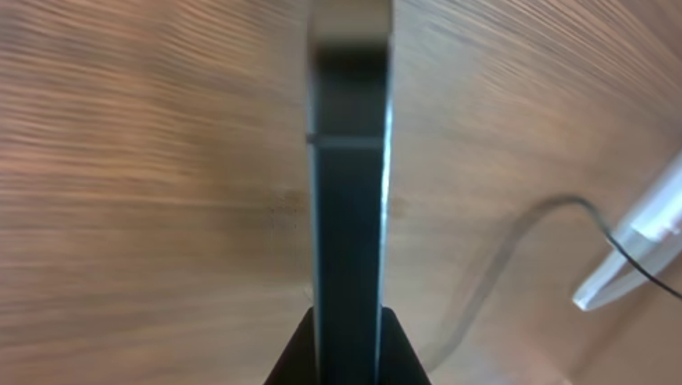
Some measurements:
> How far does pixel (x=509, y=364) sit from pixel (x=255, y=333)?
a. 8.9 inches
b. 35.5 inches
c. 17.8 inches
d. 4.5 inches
c
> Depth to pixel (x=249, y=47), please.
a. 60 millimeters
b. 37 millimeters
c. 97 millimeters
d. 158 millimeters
d
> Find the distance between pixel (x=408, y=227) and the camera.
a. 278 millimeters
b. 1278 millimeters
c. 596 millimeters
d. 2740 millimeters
a
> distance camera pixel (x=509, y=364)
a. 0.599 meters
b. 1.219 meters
a
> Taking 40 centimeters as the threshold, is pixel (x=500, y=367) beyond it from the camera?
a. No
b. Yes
b
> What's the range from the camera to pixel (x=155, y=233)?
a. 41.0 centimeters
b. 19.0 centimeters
b
